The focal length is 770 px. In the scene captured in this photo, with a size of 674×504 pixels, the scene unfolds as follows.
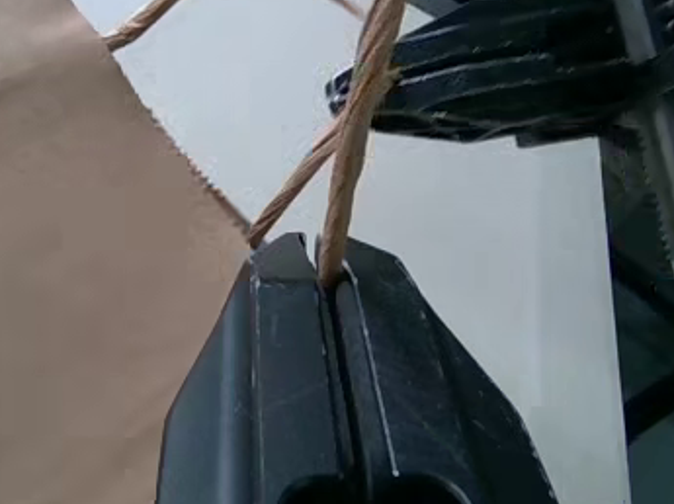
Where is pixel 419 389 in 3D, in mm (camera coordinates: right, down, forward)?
(7, 12, 67)

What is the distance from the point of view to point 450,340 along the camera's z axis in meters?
0.073

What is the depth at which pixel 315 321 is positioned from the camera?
0.238 feet

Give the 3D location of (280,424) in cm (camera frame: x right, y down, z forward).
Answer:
(-0.5, 1.4, 6.2)

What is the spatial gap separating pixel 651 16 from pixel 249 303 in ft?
0.469

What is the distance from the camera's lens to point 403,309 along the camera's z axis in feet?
0.245

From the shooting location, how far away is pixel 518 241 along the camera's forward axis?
18.37 inches

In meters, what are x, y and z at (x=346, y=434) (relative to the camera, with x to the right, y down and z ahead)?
(0.001, 0.015, 0.064)

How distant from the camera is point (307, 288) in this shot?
77 millimetres

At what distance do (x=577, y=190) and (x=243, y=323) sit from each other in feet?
1.653

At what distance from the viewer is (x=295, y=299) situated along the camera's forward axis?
7.5cm

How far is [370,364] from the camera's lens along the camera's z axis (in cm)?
6.8

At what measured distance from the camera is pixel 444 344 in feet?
0.237

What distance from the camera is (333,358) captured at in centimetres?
6.9
